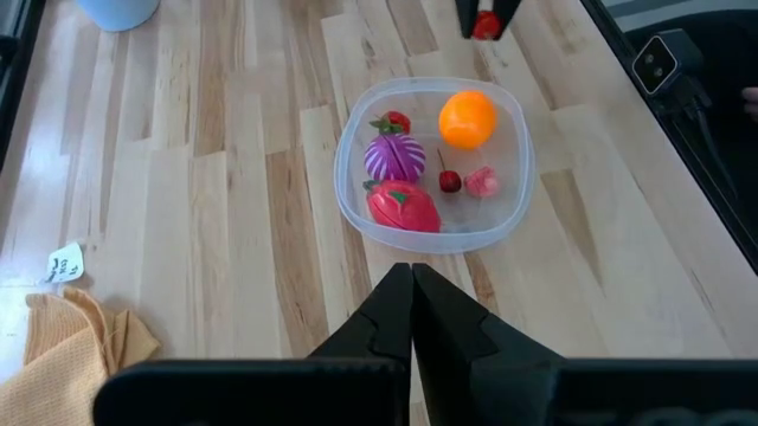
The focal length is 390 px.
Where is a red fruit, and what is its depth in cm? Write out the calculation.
Pixel: (400, 206)
Edge pixels: (367, 202), (435, 208)
Size in the image = √((435 − 367)² + (208 − 202)²) = 68 px
Actual size ≈ 6.1 cm
Depth = focal length × actual size / size in the image = 390 × 6.1 / 68 = 35.0 cm
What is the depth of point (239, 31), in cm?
50.1
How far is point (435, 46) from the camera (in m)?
0.45
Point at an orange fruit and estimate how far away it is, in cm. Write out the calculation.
Pixel: (469, 113)
Edge pixels: (439, 120), (496, 120)
Size in the image = 496 − 439 = 57 px
Actual size ≈ 5.3 cm
Depth = focal length × actual size / size in the image = 390 × 5.3 / 57 = 36.3 cm
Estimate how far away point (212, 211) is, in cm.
39.5
